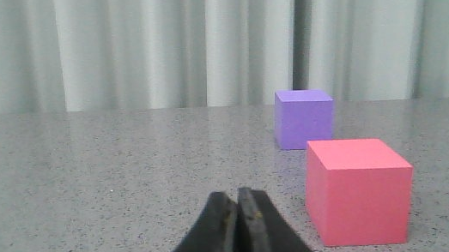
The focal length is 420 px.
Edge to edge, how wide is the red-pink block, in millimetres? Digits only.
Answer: 82
